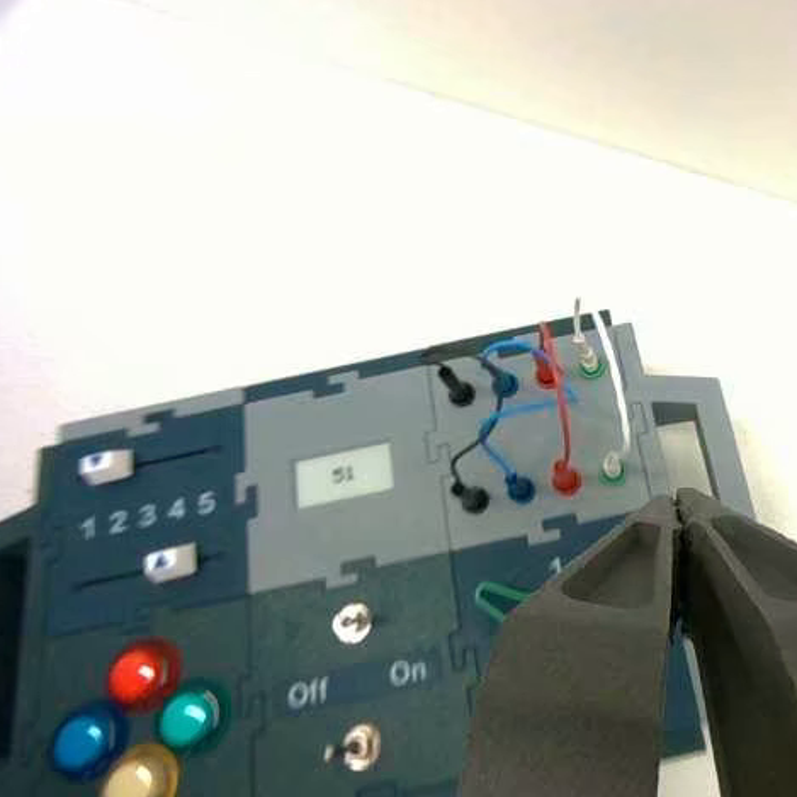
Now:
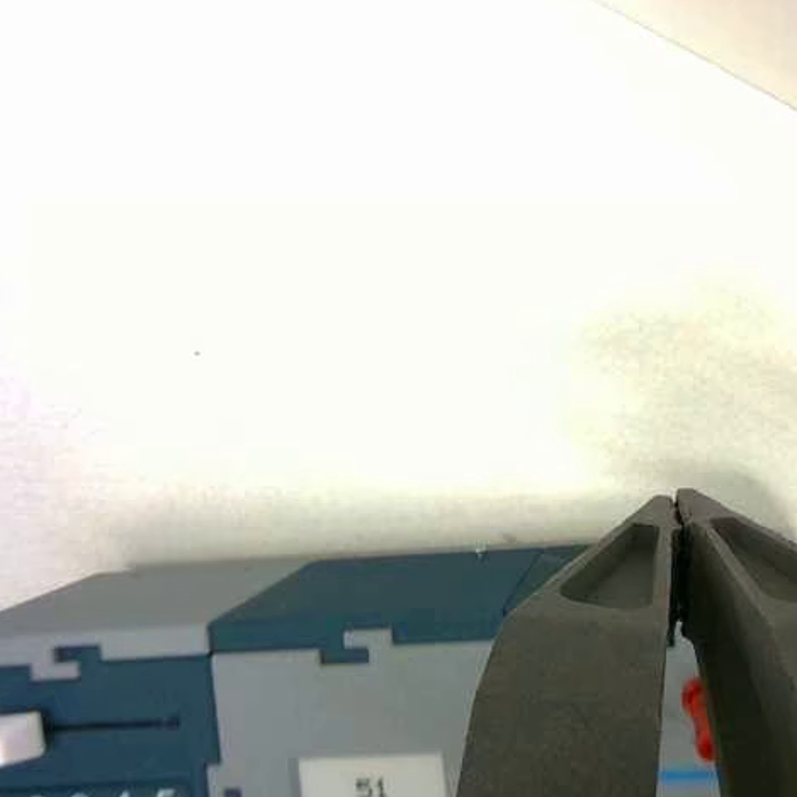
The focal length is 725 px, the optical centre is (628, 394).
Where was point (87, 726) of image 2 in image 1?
[160, 460]
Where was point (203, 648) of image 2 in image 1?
[240, 401]
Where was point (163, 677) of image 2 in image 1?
[212, 423]
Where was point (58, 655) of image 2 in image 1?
[146, 419]
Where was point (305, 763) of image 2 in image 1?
[299, 463]
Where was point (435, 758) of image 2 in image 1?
[385, 449]
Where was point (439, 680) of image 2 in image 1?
[391, 397]
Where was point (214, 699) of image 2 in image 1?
[244, 432]
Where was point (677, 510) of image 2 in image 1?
on the gripper
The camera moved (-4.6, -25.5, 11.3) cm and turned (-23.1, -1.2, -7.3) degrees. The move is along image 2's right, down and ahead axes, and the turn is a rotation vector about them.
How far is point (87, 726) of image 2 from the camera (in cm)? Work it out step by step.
In image 1: (160, 460)
Lens distortion: small
Corrected for the turn = (160, 460) rotated by (23.1, 1.2, 7.3) degrees = (167, 98)
Parallax in y = 98 − 726 = -628 px
Pixels from centre = 98 − 394 = -296 px
Depth = (focal length × move down − pixels from centre × move ahead) / parallax = (725 × (-25.5) − (-296) × 11.3) / (-628) = (-18487.5 − (-3344.8)) / (-628) = -15142.7 / (-628) = 24.1 cm
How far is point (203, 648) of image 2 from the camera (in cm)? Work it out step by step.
In image 1: (240, 401)
Lens distortion: small
Corrected for the turn = (240, 401) rotated by (23.1, 1.2, 7.3) degrees = (245, 40)
Parallax in y = 40 − 648 = -608 px
Pixels from centre = 40 − 394 = -354 px
Depth = (focal length × move down − pixels from centre × move ahead) / parallax = (725 × (-25.5) − (-354) × 11.3) / (-608) = (-18487.5 − (-4000.2)) / (-608) = -14487.3 / (-608) = 23.8 cm
